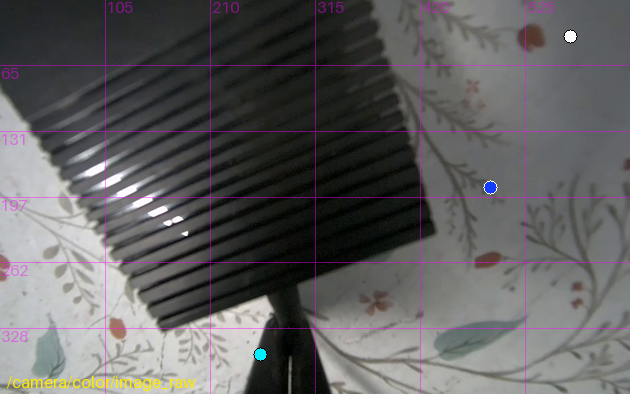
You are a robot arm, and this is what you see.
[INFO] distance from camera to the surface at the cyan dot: 8 cm
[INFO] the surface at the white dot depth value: 7 cm
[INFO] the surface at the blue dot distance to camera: 9 cm
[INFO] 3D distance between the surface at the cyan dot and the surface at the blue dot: 8 cm
